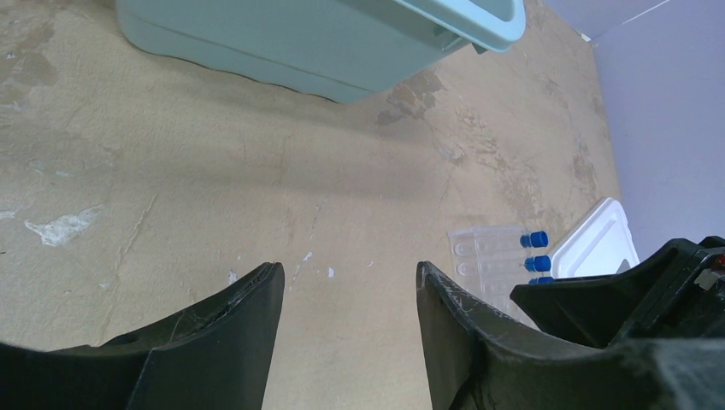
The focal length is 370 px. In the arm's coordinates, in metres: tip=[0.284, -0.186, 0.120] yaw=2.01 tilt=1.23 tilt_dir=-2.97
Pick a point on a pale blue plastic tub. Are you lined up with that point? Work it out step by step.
Pale blue plastic tub: at (336, 49)
Going straight down, the gripper lands at: (250, 290)
Offset right in the image ≈ 0.007 m
Offset up in the image ≈ 0.133 m
Image right, in the arm's axes = (cos(yaw), sin(yaw)) = (cos(2.01), sin(2.01)) = (-0.425, 0.905)
Image up, in the arm's axes = (-sin(yaw), cos(yaw)) = (-0.905, -0.425)
Move = offset right × image right + offset up × image up = 0.007 × (-0.425, 0.905) + 0.133 × (-0.905, -0.425) = (-0.123, -0.050) m
New position = tip + move = (0.284, -0.186) + (-0.123, -0.050) = (0.161, -0.236) m
Length of the move = √((-0.123)² + (-0.050)²) = 0.133 m
Lined up (within 0.02 m)? 0.133 ≥ 0.02, so no
